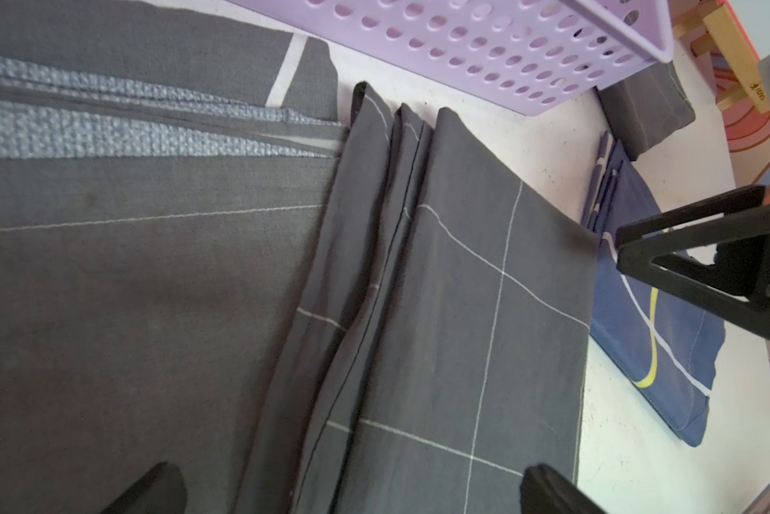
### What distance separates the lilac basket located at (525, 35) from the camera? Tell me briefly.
Roughly 18.6 cm from the viewpoint.

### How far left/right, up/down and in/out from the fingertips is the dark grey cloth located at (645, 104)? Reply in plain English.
28.9 cm right, 7.6 cm up and 32.2 cm forward in the gripper frame.

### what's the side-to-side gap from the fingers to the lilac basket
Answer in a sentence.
It comes to 9.2 cm right.

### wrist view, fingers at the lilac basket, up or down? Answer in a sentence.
The gripper should go up.

